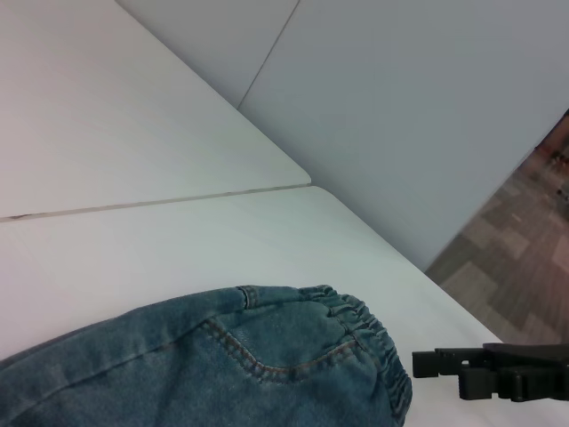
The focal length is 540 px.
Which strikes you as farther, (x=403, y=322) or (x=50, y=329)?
(x=403, y=322)

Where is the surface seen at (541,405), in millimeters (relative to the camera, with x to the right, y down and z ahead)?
(276, 199, 575)

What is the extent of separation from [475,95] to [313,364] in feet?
1.481

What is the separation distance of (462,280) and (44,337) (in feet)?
8.186

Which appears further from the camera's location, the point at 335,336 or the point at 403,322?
the point at 403,322

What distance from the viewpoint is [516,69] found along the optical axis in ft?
2.106

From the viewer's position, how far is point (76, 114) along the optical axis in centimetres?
54.5

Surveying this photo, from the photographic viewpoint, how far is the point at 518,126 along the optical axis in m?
0.652

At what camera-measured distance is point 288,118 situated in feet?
2.648

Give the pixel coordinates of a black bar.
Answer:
(490,368)

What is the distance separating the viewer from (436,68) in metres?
0.687

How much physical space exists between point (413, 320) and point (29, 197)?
389mm

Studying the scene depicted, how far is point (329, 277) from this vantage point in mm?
552

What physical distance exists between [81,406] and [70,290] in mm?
90

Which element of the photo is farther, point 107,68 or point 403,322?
point 107,68

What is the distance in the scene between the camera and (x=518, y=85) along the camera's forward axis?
64.4 cm

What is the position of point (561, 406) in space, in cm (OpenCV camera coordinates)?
(30.8, 20.7, 59.5)

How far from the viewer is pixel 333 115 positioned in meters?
0.769
